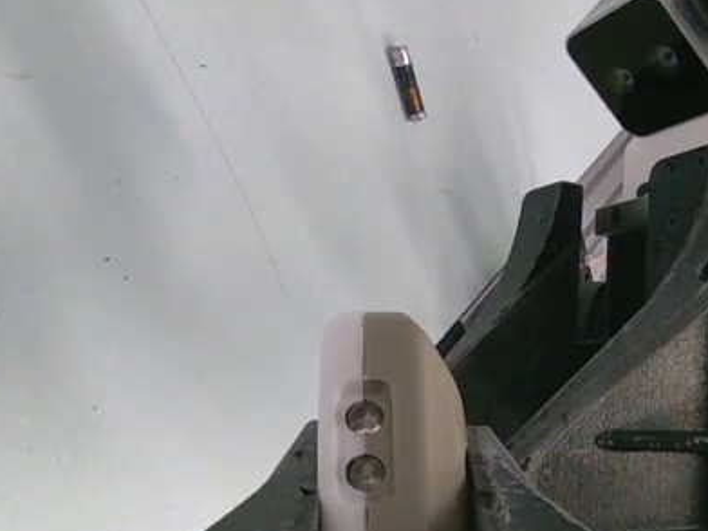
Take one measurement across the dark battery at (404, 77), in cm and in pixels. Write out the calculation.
True size ≈ 4.3 cm
Edge pixels: (395, 45), (417, 120)
Size in pixels = √((417 - 395)² + (120 - 45)²) = 78 px
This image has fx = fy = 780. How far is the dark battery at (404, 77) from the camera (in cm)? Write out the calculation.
Depth = focal length × true size / size in pixels = 780 × 4.3 / 78 = 43.0 cm
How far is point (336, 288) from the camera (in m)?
0.427
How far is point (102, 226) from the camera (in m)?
0.314
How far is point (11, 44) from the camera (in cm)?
28.0
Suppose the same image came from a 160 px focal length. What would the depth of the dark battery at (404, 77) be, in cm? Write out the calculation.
Depth = focal length × true size / size in pixels = 160 × 4.3 / 78 = 8.8 cm
